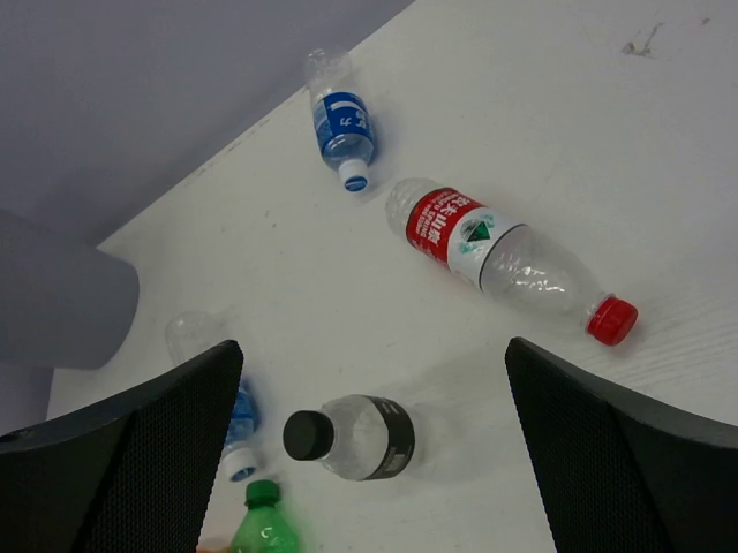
Identify the smaller object in real life: the dark cap near (308,432) or the bottle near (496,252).
Answer:
The dark cap.
I need the red label at the dark cap near (308,432). Do I move it left or right in the picture?
Answer:
Left.
In the photo, is the bottle right or left of the dark cap near (308,432)?
Answer:
Right.
Assuming the dark cap near (308,432) stays put, should the red label be carried down or up in the picture to reach it?
Answer:
Down.
In the image, to move the bottle to the dark cap near (308,432), is the direction down or up?
Answer:
Down.
